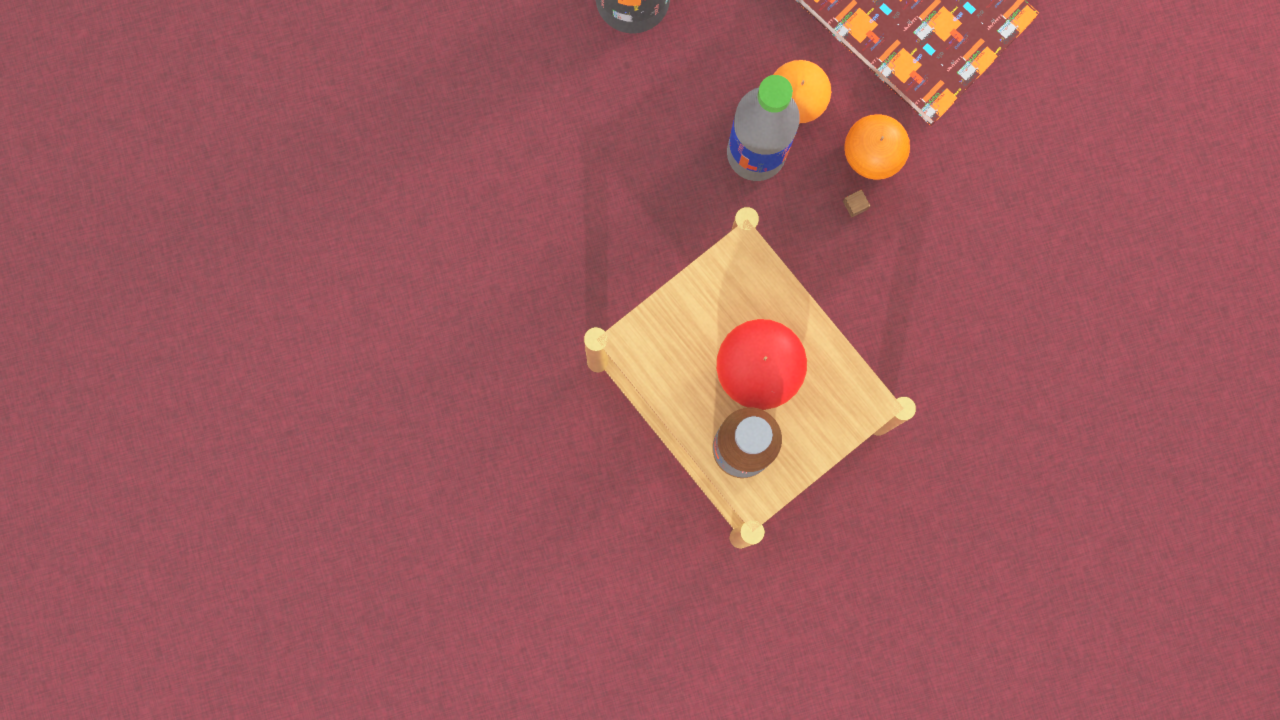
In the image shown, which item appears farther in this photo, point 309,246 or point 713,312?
point 309,246

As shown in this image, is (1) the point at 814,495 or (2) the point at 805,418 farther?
(1) the point at 814,495

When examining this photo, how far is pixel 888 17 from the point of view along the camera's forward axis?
1.896 metres

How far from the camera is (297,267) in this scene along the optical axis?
187.6cm

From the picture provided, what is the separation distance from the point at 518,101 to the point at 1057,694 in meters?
0.792

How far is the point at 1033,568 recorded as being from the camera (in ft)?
6.064

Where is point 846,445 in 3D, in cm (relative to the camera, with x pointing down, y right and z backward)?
(7.7, 18.5, -169.2)

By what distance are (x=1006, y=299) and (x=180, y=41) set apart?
0.870 metres

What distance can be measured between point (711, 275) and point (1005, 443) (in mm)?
370

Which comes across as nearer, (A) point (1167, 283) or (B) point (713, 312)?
(B) point (713, 312)

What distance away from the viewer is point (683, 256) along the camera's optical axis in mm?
1882

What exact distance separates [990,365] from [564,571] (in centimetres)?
46.9

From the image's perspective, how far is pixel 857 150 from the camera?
72.67 inches

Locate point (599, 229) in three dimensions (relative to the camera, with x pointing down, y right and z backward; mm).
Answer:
(-131, -41, -1884)

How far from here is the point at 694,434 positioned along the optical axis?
1.692 m

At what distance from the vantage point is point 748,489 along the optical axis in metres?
1.687

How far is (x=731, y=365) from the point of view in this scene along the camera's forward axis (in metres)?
1.636
